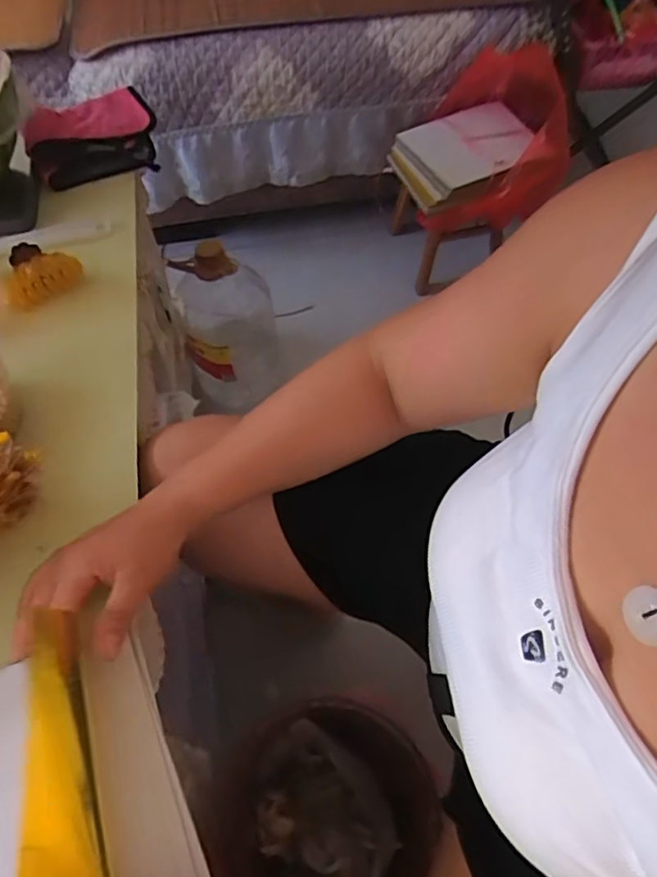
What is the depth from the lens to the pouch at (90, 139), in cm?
80.4
